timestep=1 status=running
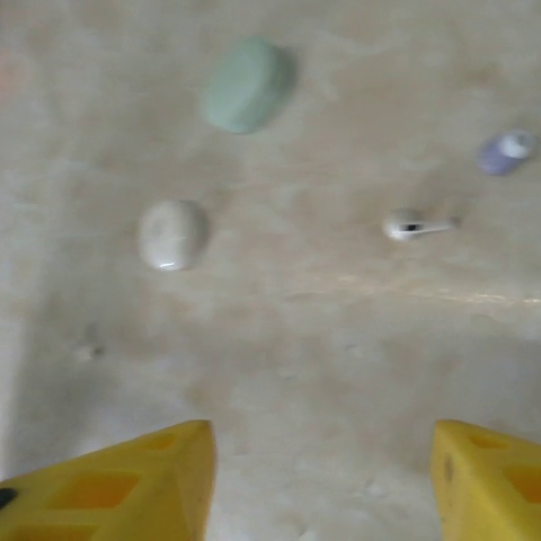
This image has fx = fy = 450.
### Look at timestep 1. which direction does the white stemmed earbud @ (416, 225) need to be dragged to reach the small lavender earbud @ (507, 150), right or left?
right

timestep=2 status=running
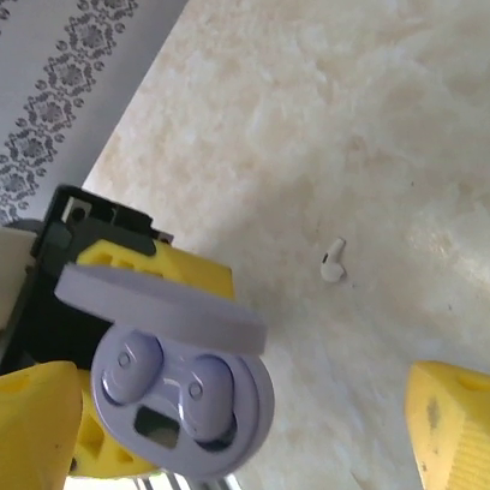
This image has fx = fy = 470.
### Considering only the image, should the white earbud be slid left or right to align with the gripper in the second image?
left

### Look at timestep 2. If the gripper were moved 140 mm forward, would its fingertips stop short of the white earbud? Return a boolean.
True

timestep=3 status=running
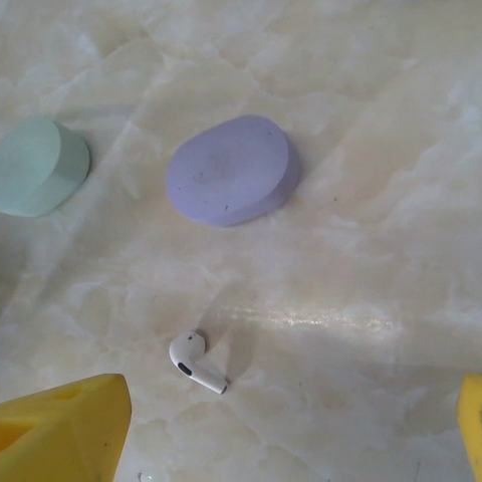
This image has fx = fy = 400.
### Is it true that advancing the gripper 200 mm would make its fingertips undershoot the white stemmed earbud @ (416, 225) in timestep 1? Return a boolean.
False

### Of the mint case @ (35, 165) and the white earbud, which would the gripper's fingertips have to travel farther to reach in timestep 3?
mint case

